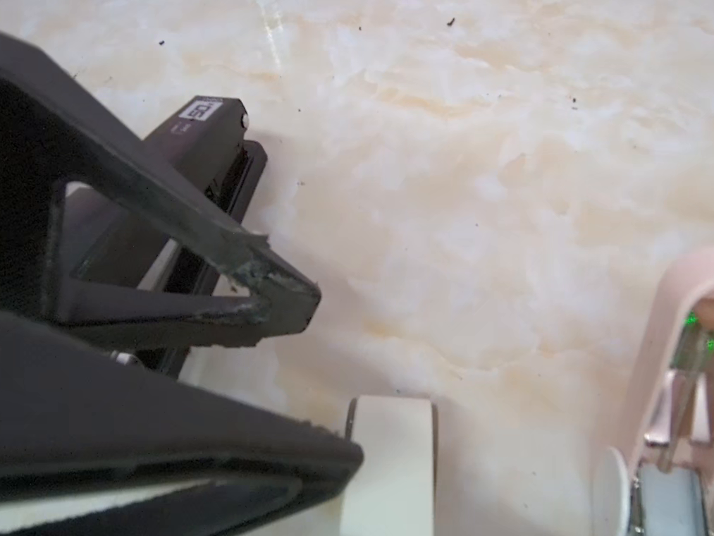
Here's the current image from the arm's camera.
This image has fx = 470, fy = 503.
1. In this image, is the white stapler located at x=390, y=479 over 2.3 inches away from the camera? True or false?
true
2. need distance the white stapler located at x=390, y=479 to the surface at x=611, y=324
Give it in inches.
4.3 inches
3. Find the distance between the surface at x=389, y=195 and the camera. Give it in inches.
8.9 inches
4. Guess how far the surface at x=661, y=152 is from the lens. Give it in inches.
8.6 inches
